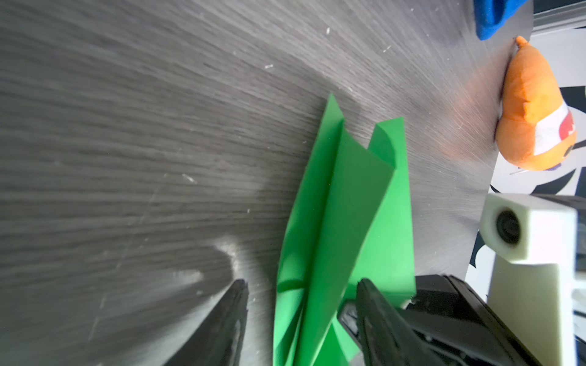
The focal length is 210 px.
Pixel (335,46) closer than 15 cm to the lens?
yep
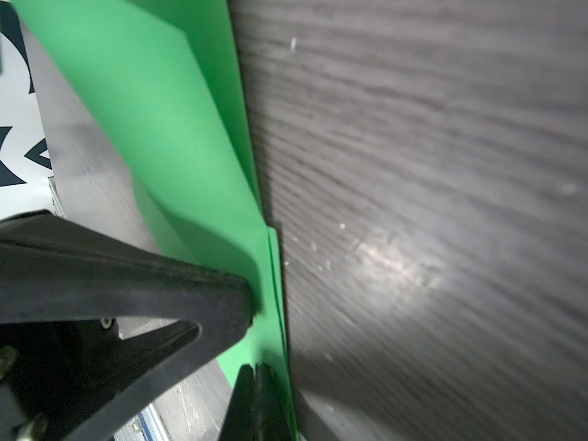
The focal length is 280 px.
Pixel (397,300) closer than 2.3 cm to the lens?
nope
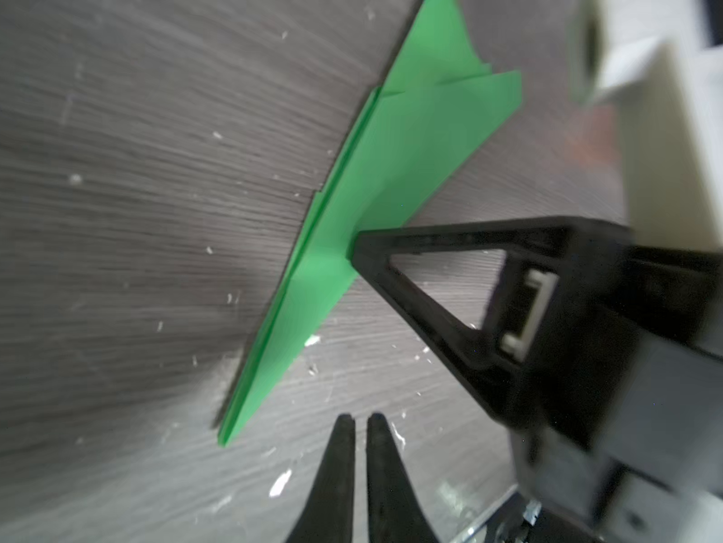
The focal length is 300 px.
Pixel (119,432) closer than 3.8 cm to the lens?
nope
